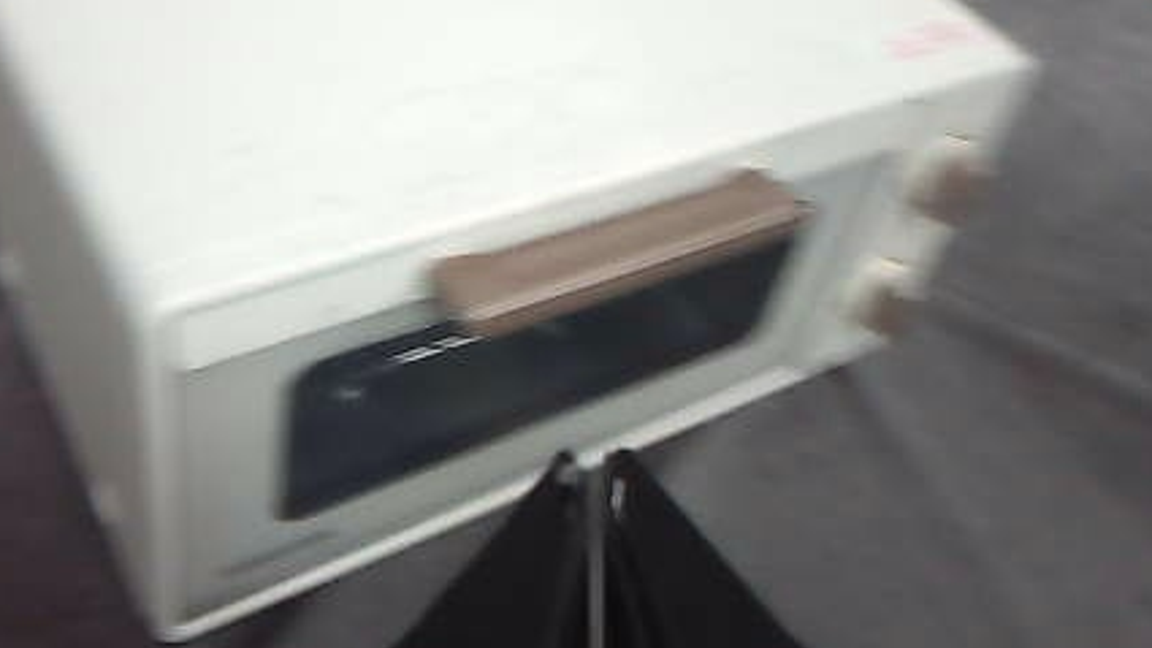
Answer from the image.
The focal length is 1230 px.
<question>Looking at the beige bar handle, how wide is it in cm?</question>
<answer>2.4 cm</answer>
